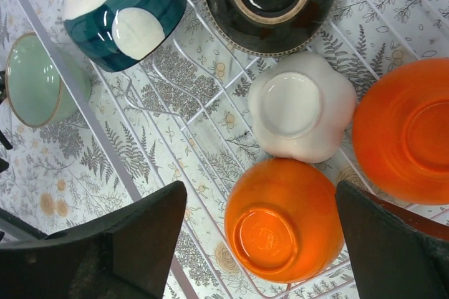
So how far is the white bowl near x=302, y=96 from the orange bowl near x=282, y=221? No need to be exact. Tell me briefly. It's about 96 millimeters.
Width across the white bowl near x=302, y=96, please. No need to be exact. Tell me briefly. Looks like 89 millimeters.
distance the teal bowl near x=42, y=102 and the dark patterned bowl near x=269, y=27
No need to be exact. Tell me briefly. approx 374 millimeters
